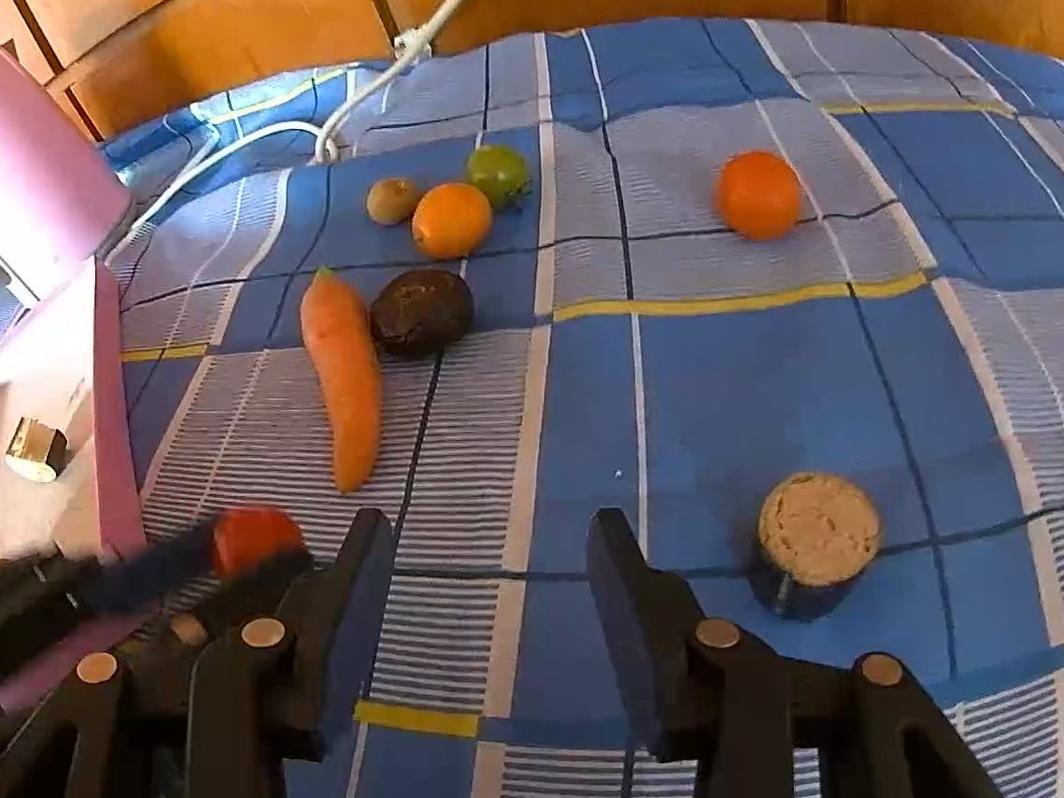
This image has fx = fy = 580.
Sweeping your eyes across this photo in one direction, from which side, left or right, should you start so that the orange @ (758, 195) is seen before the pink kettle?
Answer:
right
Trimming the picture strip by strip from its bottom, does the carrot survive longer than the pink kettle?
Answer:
no
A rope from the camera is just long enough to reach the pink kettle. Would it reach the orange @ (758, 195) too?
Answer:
yes
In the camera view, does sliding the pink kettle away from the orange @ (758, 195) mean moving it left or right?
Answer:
left
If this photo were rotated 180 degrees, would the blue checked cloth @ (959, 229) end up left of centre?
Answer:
yes
